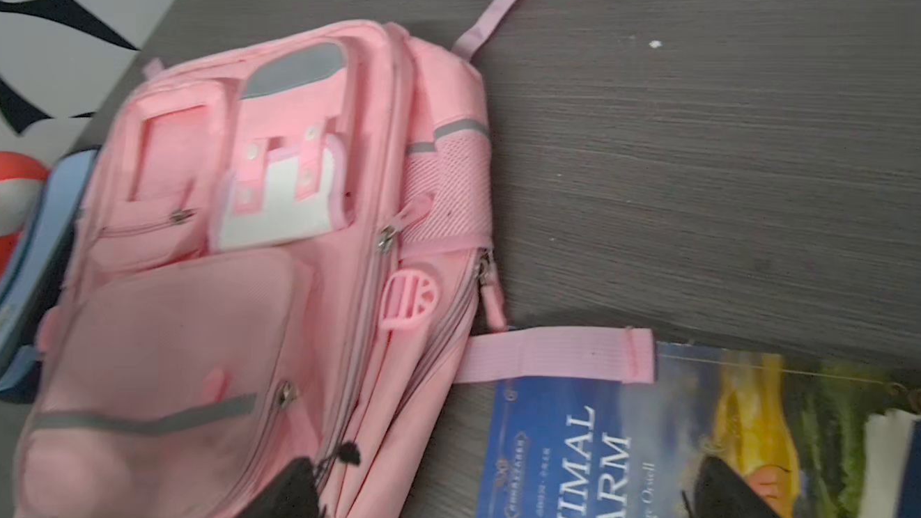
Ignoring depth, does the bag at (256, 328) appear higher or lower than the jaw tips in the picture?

Higher.

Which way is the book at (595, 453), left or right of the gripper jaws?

right

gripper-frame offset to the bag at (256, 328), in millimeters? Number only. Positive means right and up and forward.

[-143, -89, 153]

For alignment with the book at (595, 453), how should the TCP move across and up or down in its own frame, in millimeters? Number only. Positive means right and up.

[46, -124]

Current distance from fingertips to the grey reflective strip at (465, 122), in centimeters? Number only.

23.5

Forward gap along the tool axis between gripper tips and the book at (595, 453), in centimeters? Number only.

10.1

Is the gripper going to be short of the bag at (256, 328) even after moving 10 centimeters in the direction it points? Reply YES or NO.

YES.

